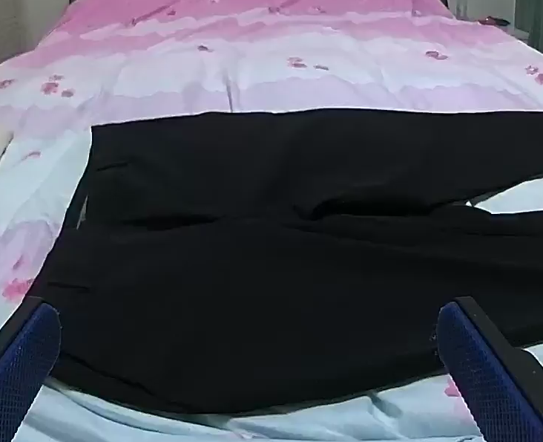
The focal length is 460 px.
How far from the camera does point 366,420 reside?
314mm

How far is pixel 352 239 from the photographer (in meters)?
0.475

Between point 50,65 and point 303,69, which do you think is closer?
point 303,69

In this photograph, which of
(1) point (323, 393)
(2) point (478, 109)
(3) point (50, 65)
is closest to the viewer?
(1) point (323, 393)

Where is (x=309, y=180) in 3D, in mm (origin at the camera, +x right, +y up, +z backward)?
(48, 50, -567)

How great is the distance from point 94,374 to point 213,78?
66.2 centimetres

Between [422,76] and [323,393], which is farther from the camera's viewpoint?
[422,76]

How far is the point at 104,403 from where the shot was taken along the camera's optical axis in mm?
321

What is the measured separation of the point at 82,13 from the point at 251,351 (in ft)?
5.320

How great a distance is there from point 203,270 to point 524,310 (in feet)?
1.019

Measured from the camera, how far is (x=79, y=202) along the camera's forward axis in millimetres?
539

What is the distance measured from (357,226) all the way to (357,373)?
0.642 ft

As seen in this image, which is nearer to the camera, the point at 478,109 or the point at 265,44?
the point at 478,109

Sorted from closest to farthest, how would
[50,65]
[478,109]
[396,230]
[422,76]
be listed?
[396,230]
[478,109]
[422,76]
[50,65]

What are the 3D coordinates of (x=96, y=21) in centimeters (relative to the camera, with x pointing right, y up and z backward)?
(-64.6, 72.6, -147.5)

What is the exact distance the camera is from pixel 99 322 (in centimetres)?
37.8

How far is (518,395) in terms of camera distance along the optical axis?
0.075 metres

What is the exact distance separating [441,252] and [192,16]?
1.319m

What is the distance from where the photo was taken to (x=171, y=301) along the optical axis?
0.405m

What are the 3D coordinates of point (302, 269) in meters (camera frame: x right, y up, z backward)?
(0.030, -0.047, -0.442)

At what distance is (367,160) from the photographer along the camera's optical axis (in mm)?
596

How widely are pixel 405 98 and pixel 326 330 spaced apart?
53.2 cm

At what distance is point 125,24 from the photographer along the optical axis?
1.426 m
